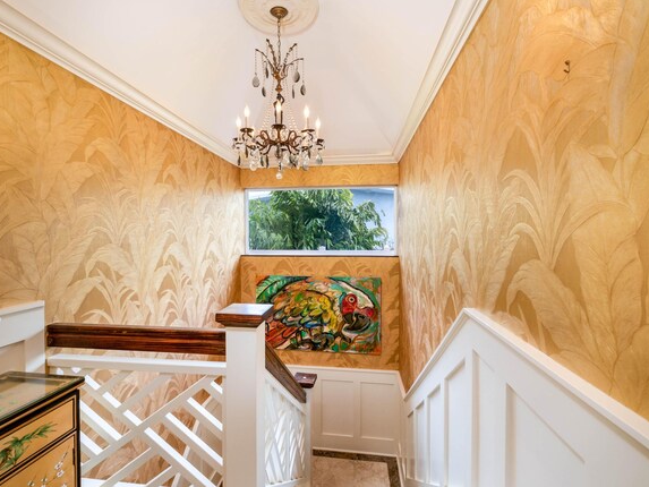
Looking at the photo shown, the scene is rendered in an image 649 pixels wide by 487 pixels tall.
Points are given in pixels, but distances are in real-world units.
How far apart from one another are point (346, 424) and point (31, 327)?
3.38m

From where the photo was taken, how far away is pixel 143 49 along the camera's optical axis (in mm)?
1857

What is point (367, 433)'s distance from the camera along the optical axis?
3.78 meters

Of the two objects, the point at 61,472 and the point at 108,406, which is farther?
the point at 108,406

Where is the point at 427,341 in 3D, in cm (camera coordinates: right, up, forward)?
(71, -68, 226)

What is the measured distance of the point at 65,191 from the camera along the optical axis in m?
1.62

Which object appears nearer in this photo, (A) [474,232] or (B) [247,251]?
(A) [474,232]

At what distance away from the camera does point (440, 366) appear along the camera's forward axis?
5.56 ft

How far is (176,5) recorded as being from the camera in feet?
5.93

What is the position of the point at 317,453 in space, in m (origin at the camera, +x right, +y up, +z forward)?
(-0.08, -2.46, 3.78)

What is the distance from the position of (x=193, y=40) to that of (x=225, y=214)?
181 centimetres

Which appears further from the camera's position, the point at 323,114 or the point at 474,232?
the point at 323,114

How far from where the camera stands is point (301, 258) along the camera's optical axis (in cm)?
392

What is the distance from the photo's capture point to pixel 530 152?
2.98 ft

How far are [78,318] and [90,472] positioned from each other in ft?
2.81

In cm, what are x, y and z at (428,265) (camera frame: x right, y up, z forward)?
(71, -15, 221)

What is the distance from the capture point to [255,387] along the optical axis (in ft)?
4.08

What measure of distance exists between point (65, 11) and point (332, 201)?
9.40 ft

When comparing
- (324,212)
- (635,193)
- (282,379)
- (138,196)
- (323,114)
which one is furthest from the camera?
(324,212)

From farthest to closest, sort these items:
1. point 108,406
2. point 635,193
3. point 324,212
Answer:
point 324,212 > point 108,406 > point 635,193

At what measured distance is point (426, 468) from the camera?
6.58ft

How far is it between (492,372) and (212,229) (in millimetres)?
2821

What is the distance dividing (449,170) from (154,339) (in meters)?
1.62
